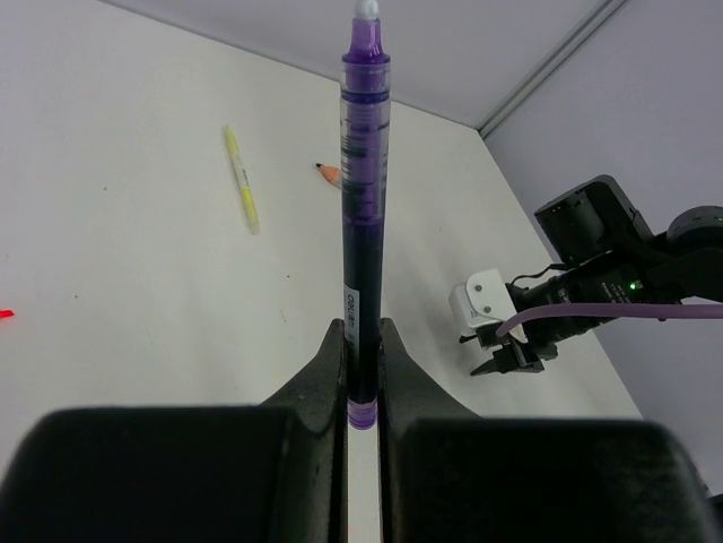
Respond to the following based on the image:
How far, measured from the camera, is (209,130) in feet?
1.57

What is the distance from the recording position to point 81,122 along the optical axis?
0.39 m

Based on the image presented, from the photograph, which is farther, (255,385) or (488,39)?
(488,39)

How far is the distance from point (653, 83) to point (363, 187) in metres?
0.87

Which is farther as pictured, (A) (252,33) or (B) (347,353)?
(A) (252,33)

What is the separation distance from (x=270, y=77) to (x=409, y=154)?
239 millimetres

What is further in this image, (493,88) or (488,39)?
(493,88)

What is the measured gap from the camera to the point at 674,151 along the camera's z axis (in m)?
0.72

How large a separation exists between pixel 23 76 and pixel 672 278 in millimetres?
564

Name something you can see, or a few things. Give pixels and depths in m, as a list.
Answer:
- yellow pen (247,201): 0.448 m

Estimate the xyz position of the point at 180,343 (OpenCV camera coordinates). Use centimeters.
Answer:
(-14.4, 5.4, 33.9)

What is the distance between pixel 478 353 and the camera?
0.54 m

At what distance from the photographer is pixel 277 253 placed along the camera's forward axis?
1.444 ft

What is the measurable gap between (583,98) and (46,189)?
2.839 ft

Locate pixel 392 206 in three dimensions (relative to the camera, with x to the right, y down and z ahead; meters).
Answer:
(0.033, -0.091, 0.602)

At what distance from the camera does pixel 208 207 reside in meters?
0.42

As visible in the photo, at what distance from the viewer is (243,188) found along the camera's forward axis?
45.6cm

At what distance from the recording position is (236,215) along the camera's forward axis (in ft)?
1.44
